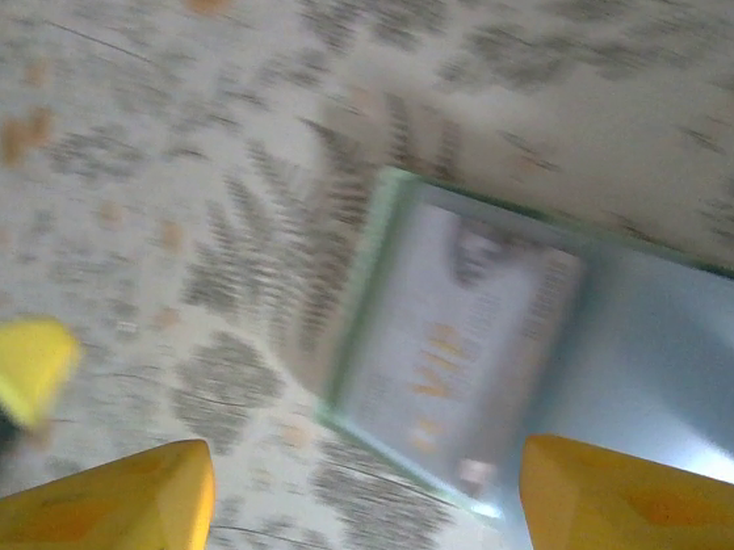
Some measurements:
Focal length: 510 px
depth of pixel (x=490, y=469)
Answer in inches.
around 6.4 inches

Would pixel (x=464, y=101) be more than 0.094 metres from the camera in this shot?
yes

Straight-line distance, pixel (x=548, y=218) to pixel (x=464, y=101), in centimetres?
around 5.2 centimetres

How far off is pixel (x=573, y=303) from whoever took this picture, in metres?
around 0.149 metres

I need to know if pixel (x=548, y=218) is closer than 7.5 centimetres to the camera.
no

